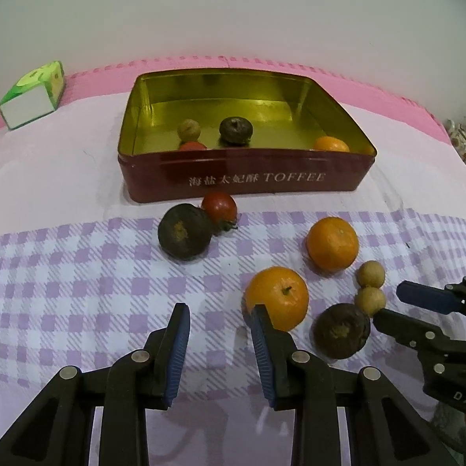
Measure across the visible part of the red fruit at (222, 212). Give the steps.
True span ≈ 3.1 cm
Edge pixels: (210, 193), (233, 227)
Span in pixels = sqrt((233 - 210)^2 + (227 - 193)^2) = 41 px
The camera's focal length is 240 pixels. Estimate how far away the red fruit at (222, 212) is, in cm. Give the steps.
Distance = focal length * true span / span in pixels = 240 * 3.1 / 41 = 18.1 cm
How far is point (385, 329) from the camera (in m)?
0.13
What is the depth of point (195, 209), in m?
0.16
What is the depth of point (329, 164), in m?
0.18
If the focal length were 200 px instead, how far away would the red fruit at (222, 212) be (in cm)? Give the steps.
Distance = focal length * true span / span in pixels = 200 * 3.1 / 41 = 15.1 cm
